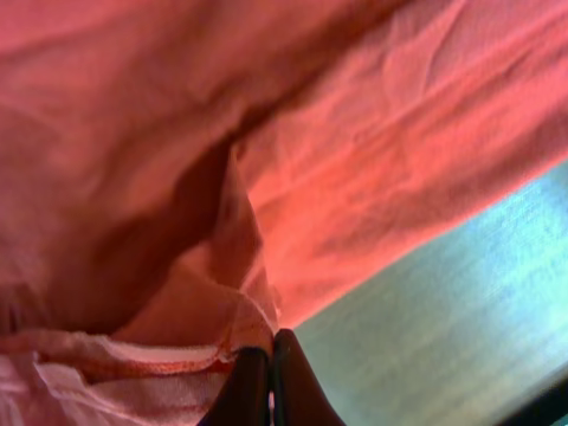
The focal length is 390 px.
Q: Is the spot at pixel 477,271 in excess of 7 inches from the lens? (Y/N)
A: Y
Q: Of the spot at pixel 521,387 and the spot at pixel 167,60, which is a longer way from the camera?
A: the spot at pixel 521,387
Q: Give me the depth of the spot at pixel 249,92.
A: 6.5 inches
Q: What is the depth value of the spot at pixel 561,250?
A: 10.2 inches
